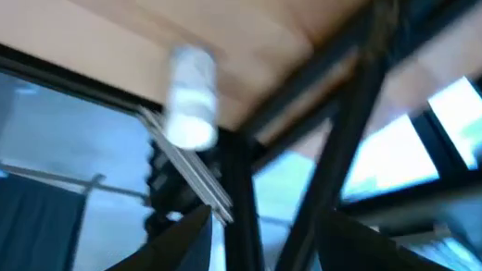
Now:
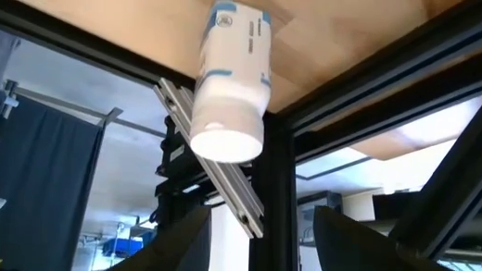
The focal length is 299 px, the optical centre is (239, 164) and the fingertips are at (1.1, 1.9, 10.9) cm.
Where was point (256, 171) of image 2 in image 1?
[224, 179]
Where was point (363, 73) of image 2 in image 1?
[282, 87]
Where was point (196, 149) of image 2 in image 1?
[172, 140]
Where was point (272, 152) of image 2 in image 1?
[232, 161]
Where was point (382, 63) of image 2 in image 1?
[292, 78]
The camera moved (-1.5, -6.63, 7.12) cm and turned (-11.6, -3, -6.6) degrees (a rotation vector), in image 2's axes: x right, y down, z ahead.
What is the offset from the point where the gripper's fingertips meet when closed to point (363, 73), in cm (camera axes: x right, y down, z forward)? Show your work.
In image 1: (282, 87)
Lens distortion: small
Without the rotation = (282, 87) rotated by (11.6, 3, 6.6) degrees = (315, 24)
Parallax in y = 24 - 73 = -49 px
Pixels from centre = 24 - 164 = -140 px
Depth = (focal length * move down - pixels from centre * move ahead) / parallax = (299 * (-6.63) - (-140) * 7.12) / (-49) = (-1982.37 - (-996.8)) / (-49) = -985.57 / (-49) = 20.1 cm
Right of the camera ~ 8.5 cm
Down from the camera ~ -6.2 cm
From the fingertips = (right, down, depth) - fingertips = (8.5, -6.2, 20.1) - (1.1, 1.9, 10.9) = (7.4, -8.1, 9.2) cm
Is that point where the fingertips would close? no
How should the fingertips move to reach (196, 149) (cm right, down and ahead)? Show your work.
In image 1: (172, 140)
Lens distortion: small
Without the rotation = (172, 140) rotated by (11.6, 3, 6.6) degrees = (193, 71)
Parallax in y = 71 - 149 = -78 px
Pixels from centre = 71 - 164 = -93 px
Depth = (focal length * move down - pixels from centre * move ahead) / parallax = (299 * (-6.63) - (-93) * 7.12) / (-78) = (-1982.37 - (-662.16)) / (-78) = -1320.21 / (-78) = 16.9 cm
Right of the camera = (x - centre x) * depth / focal length = (196 - 239) * 16.9 / 299 = -2.4 cm
Down from the camera = (y - centre y) * depth / focal length = (149 - 164) * 16.9 / 299 = -0.8 cm
From the fingertips = (right, down, depth) - fingertips = (-2.4, -0.8, 16.9) - (1.1, 1.9, 10.9) = (-3.5, -2.7, 6.0) cm
Is that point where the fingertips would close? no
